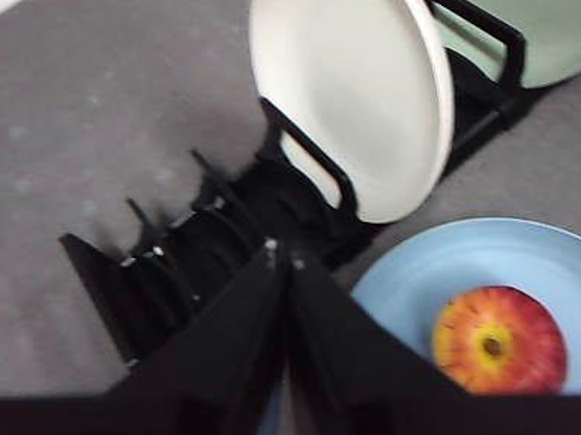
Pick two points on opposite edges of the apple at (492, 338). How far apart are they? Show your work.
Physical span ≈ 6.7 cm
Endpoints: (431, 338), (562, 338)
Span in pixels = 562 - 431 = 131 px
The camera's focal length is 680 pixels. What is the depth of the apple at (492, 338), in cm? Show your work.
Distance = focal length × physical span / span in pixels = 680 × 6.7 / 131 = 34.8 cm
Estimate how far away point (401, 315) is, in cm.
44.7
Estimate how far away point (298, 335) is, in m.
0.106
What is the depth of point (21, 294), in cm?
54.8
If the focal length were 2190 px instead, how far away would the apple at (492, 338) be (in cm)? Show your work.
Distance = focal length × physical span / span in pixels = 2190 × 6.7 / 131 = 112.0 cm
